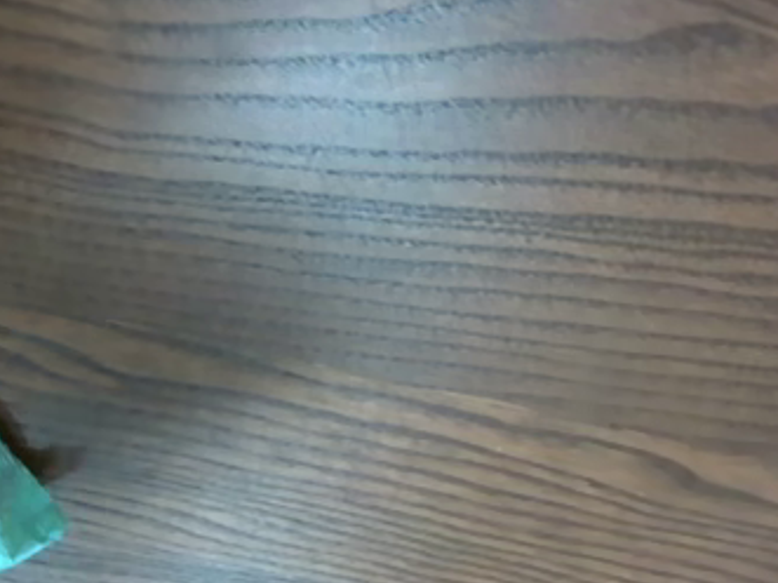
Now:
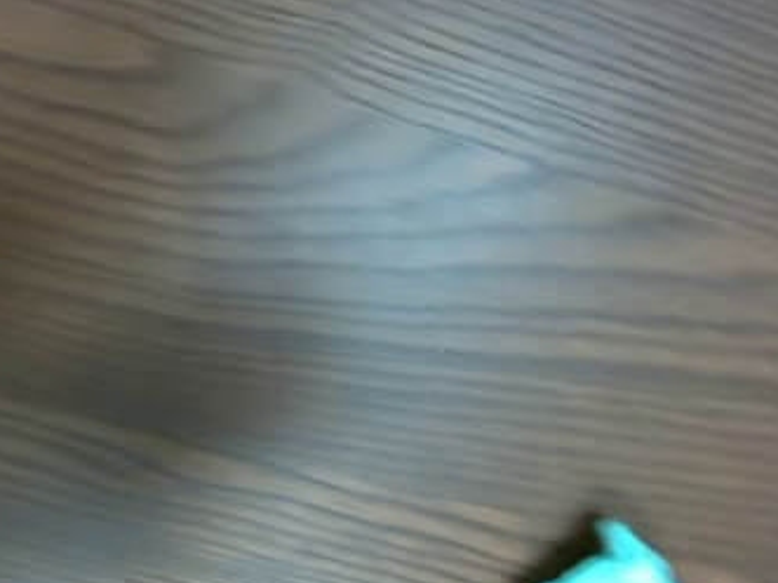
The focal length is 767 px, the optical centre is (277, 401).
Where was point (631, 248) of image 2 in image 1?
[669, 71]
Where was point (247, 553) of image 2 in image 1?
[209, 463]
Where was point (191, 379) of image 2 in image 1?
[129, 252]
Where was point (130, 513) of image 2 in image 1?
[64, 422]
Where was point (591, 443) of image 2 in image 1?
[610, 317]
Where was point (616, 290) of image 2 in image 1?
[649, 126]
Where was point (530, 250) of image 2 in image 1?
[547, 75]
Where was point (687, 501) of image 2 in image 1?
[715, 382]
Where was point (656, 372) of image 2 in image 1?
[690, 229]
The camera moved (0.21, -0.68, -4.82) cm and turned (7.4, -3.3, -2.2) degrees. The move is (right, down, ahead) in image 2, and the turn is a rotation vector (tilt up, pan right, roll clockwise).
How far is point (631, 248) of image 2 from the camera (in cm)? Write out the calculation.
In image 1: (669, 71)
Lens distortion: small
Without the rotation = (669, 71) rotated by (-7.4, 3.3, 2.2) degrees = (718, 190)
Disparity in x = 718 - 631 = 87 px
Pixels from centre = 718 - 277 = 441 px
Depth = (focal length * move right - pixels from centre * move ahead) / disparity = (767 * 0.21 - 441 * (-4.82)) / 87 = (161.07 - (-2125.62)) / 87 = 2286.69 / 87 = 26.3 cm
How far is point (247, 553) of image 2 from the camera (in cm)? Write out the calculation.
In image 1: (209, 463)
Lens distortion: small
Without the rotation = (209, 463) rotated by (-7.4, 3.3, 2.2) degrees = (248, 562)
Disparity in y = 562 - 553 = 9 px, too small to triangulate
Depth ≈ 27.8 cm
